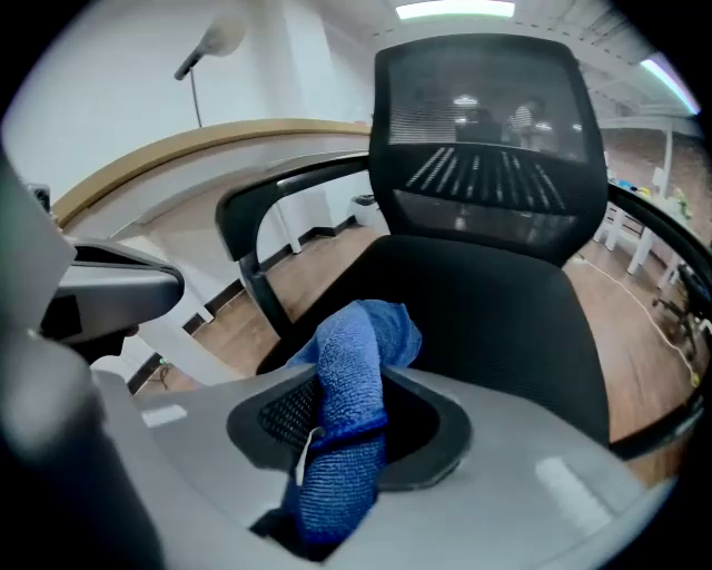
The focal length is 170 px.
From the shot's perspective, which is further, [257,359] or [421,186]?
[257,359]

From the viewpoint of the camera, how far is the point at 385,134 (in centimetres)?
29.1

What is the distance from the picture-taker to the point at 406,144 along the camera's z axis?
0.929 ft

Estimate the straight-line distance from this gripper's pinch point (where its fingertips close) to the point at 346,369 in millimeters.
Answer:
25

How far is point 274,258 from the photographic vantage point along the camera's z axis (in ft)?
4.488

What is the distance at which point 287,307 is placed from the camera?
3.204 feet

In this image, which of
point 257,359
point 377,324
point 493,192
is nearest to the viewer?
point 377,324

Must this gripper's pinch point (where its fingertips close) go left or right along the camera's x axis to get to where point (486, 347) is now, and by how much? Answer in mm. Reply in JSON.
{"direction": "right", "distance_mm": 183}

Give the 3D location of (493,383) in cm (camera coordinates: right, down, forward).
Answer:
(16.4, 11.8, 14.4)

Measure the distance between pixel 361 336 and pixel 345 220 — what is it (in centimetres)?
175.0

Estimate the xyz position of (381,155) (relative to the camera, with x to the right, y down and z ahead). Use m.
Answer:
(0.062, -0.274, 0.311)

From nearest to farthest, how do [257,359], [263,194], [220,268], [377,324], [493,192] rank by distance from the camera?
[377,324] → [263,194] → [493,192] → [257,359] → [220,268]

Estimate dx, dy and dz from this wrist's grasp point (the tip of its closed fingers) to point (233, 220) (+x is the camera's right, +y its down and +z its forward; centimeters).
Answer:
(-12.4, -12.0, 5.0)

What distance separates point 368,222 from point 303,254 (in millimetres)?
776

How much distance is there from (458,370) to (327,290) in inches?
9.90

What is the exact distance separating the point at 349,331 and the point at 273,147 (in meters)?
0.365

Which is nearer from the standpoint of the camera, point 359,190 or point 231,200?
point 231,200

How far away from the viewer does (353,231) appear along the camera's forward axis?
1.712 metres

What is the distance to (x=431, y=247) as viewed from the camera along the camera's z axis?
0.371m

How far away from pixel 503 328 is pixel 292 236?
4.995 ft

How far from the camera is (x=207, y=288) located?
0.944m

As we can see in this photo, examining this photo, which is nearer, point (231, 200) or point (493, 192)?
point (231, 200)

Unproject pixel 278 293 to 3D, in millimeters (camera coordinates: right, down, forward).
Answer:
(-505, 78, 1094)

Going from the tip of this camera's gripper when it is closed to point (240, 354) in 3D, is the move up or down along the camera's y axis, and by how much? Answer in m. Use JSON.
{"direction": "down", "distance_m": 0.331}

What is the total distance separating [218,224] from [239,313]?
3.499ft

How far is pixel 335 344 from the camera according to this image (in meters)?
0.093

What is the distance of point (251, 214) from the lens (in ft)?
0.567
